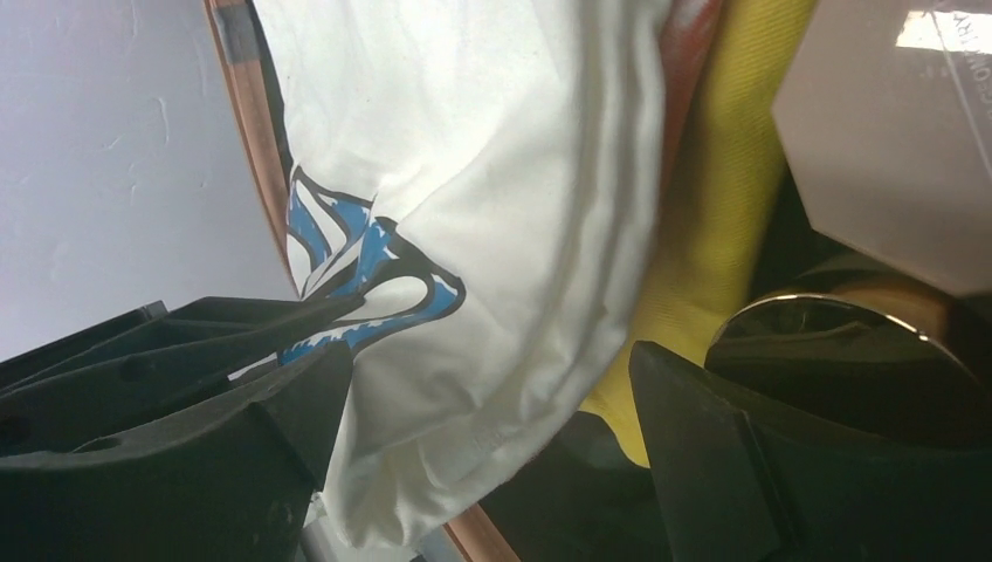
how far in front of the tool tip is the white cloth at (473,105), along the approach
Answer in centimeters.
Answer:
Approx. 4.5 centimeters
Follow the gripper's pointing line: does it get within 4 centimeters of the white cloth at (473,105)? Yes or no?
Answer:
No
